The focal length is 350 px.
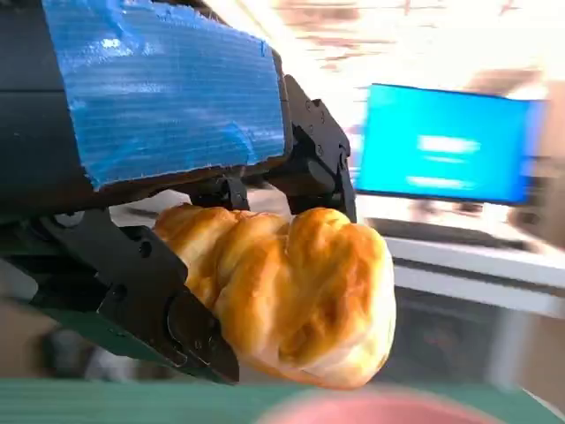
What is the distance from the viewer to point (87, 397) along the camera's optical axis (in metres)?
0.33

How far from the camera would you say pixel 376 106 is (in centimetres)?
112.2

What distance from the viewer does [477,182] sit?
1.19 metres

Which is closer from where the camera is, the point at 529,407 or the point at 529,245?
the point at 529,407

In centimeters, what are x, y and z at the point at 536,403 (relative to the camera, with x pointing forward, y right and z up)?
(40.6, 30.1, -22.3)

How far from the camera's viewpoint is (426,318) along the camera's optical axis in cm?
120.9

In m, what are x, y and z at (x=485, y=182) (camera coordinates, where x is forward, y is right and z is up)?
(1.193, 0.710, 0.111)

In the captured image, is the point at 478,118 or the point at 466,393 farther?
the point at 478,118

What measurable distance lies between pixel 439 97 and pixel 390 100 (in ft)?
0.54

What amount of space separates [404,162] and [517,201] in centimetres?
44.4

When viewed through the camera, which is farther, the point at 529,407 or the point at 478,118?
the point at 478,118

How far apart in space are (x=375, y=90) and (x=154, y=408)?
42.05 inches

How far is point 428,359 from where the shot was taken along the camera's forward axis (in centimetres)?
122.3

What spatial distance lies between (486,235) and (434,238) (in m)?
0.23

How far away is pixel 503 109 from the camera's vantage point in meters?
1.15

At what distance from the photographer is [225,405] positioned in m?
0.34

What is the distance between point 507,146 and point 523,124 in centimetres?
8.5

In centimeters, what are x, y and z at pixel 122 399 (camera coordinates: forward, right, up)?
(33.0, -15.3, -17.9)

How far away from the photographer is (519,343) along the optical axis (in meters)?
1.14

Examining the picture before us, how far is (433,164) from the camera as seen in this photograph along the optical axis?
1166mm

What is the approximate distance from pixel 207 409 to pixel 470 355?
115.9 centimetres
